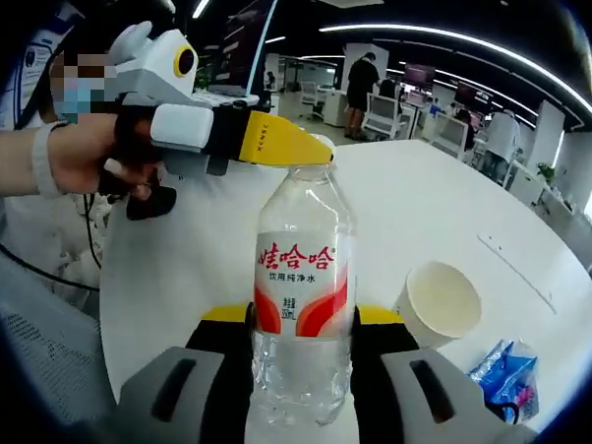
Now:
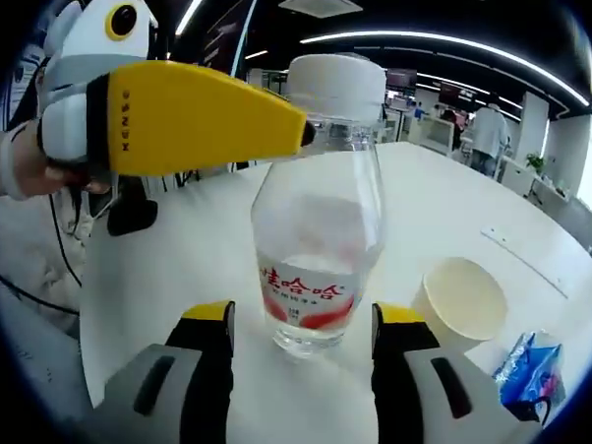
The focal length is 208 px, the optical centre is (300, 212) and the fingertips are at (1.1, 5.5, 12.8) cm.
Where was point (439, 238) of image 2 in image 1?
[434, 241]
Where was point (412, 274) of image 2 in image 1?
[403, 272]
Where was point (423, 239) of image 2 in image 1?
[418, 240]
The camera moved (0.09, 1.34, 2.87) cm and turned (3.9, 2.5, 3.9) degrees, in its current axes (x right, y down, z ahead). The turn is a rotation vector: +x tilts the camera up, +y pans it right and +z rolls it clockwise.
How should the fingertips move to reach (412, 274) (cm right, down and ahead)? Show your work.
Match in image 1: (403, 272)
Lens distortion: too large to triangulate
Depth ≈ 20.5 cm
Right of the camera ≈ 12.8 cm
Down from the camera ≈ 7.1 cm
Offset = (right, down, depth) − fingertips = (12.8, 7.1, 20.5) − (1.1, 5.5, 12.8) = (11.7, 1.6, 7.7) cm
Between the fingers? no
